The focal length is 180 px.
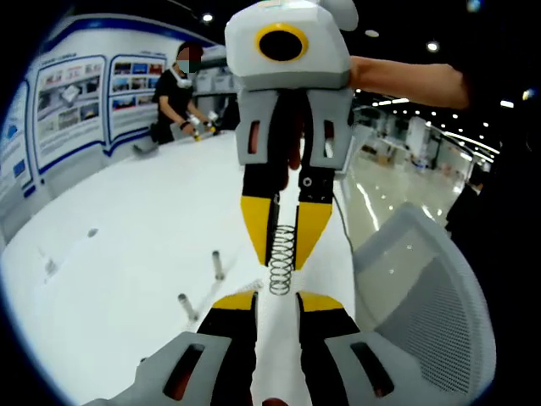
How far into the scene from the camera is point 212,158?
2.669 ft

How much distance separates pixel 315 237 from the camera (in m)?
0.105

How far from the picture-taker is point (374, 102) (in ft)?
15.727

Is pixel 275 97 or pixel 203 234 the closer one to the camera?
pixel 275 97

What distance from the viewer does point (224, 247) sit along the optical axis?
1.088 feet

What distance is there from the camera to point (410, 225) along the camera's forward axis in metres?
0.240

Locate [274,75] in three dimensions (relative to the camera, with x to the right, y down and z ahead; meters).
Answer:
(0.002, -0.080, 0.093)

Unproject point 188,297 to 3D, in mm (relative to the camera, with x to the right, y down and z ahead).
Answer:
(-124, 141, 225)

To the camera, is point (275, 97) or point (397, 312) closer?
point (275, 97)

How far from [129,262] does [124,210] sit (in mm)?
219

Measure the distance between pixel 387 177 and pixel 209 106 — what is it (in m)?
4.069

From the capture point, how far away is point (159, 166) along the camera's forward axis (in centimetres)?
69.8

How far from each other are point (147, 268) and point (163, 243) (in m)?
0.069

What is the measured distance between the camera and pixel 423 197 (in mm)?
2877

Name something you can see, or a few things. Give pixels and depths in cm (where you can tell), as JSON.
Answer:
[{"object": "spring", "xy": [281, 255]}, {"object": "mesh chair", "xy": [423, 289]}, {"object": "person", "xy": [178, 85], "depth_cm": 107.1}]

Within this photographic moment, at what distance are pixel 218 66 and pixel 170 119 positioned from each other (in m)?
1.827

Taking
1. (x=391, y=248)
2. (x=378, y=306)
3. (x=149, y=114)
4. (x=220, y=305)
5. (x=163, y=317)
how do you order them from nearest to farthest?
(x=220, y=305), (x=163, y=317), (x=378, y=306), (x=391, y=248), (x=149, y=114)

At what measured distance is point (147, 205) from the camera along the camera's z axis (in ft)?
1.388
